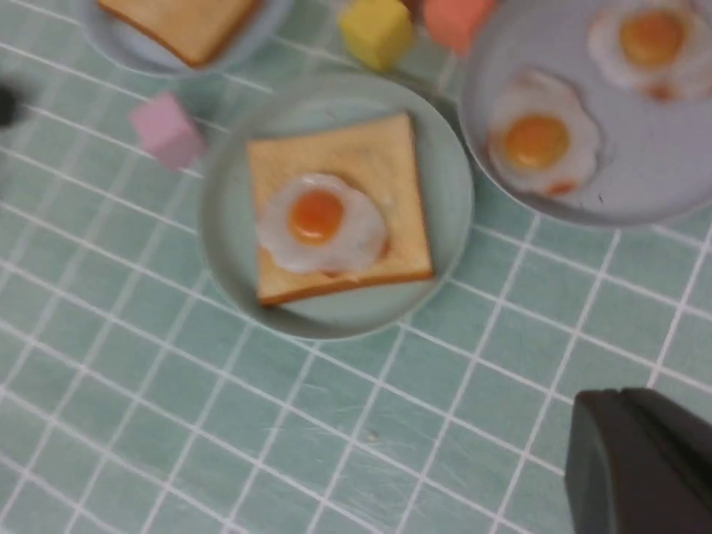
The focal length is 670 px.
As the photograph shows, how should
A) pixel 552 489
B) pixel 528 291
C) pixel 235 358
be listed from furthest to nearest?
1. pixel 235 358
2. pixel 528 291
3. pixel 552 489

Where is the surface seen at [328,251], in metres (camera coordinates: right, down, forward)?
(-0.018, -0.010, 0.434)

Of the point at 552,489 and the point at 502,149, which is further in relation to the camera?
the point at 502,149

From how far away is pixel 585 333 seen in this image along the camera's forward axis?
409mm

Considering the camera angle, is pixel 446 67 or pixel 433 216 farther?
pixel 446 67

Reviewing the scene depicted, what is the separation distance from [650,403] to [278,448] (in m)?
0.35

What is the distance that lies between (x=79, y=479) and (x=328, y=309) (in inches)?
7.98

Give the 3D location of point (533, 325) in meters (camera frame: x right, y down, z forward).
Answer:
(0.110, 0.037, 0.416)

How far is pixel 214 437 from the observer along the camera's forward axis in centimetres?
43.8

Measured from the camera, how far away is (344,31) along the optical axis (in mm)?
468

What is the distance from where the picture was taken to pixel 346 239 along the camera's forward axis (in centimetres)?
43.4

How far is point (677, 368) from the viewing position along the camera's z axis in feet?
1.29

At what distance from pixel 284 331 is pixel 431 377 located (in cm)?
9.8

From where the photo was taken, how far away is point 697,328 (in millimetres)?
396

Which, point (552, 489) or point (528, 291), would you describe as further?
point (528, 291)

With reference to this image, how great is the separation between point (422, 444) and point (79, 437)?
0.768ft

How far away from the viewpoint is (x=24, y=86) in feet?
1.82

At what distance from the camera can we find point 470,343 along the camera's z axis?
421mm

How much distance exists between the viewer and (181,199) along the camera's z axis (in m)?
0.49

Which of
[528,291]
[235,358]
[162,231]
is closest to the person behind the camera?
[528,291]

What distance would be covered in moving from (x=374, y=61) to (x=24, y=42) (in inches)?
12.21

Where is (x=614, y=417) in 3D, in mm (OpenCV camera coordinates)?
(38, 22, 99)

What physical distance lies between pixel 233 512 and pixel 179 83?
12.57 inches
